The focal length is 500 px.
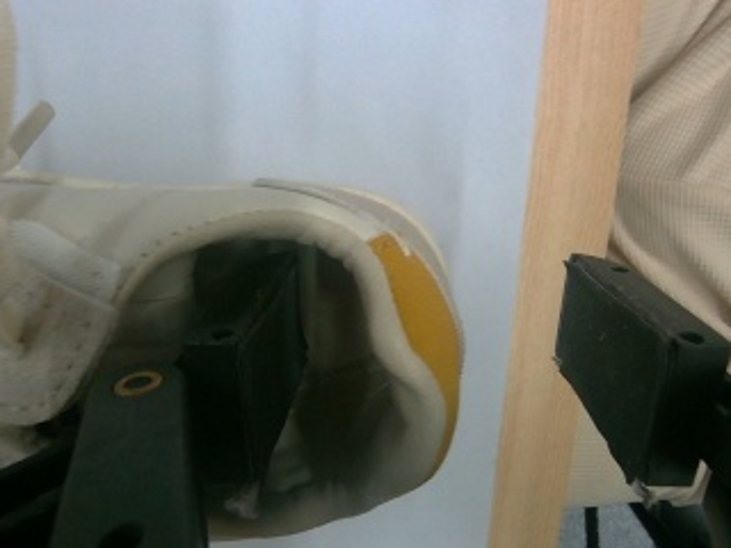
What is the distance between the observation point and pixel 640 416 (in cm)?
7.7

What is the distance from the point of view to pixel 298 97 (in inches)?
4.90

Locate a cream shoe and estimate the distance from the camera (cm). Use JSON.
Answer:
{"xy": [39, 275], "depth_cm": 8.3}

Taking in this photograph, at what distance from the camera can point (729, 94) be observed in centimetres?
22.0

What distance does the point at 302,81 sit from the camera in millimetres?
124

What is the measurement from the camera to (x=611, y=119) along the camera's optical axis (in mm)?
160

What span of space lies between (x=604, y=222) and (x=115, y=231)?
0.496ft

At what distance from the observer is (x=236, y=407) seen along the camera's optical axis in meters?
0.07

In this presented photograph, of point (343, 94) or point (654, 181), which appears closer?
point (343, 94)

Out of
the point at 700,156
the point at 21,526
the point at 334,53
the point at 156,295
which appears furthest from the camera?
the point at 700,156

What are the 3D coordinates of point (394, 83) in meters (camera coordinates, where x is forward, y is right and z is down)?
(0.127, 0.007, -0.049)

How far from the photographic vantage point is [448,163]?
13.3cm

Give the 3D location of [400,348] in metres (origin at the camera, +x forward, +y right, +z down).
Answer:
(0.088, 0.006, 0.013)

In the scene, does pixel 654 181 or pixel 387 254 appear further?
pixel 654 181

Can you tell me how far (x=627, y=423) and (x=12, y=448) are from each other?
93 millimetres

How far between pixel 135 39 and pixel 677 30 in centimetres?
22.8

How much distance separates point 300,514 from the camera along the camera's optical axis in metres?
0.10

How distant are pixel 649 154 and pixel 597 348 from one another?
0.18m
